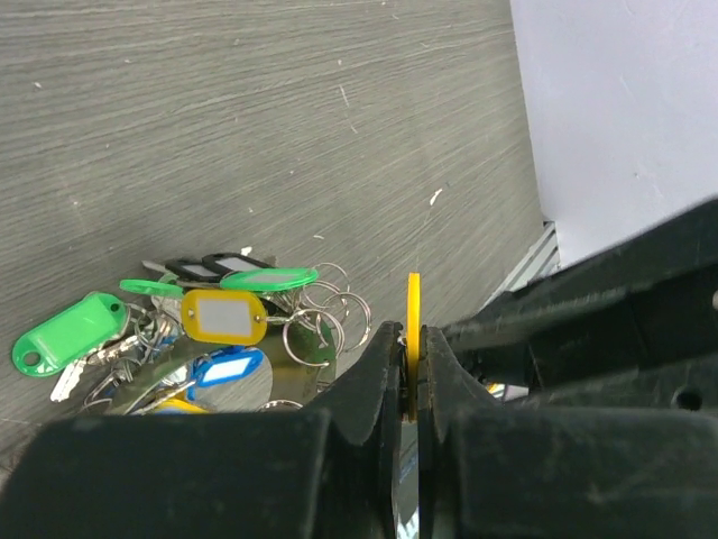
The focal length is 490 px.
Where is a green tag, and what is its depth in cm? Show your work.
Position in the image: (89, 322)
Edge pixels: (58, 315), (82, 355)
Apparent size = √((82 − 58)² + (355 − 315)²) = 47 px
Actual size ≈ 2.1 cm
Distance = focal length × actual size ÷ apparent size = 490 × 2.1 ÷ 47 = 21.9 cm
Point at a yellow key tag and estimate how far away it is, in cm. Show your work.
Position in the image: (221, 313)
Edge pixels: (222, 342), (225, 290)
Apparent size = √((225 − 222)² + (342 − 290)²) = 52 px
Actual size ≈ 2.1 cm
Distance = focal length × actual size ÷ apparent size = 490 × 2.1 ÷ 52 = 19.8 cm
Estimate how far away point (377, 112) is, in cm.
41.1
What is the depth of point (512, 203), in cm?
64.7
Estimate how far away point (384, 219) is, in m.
0.420
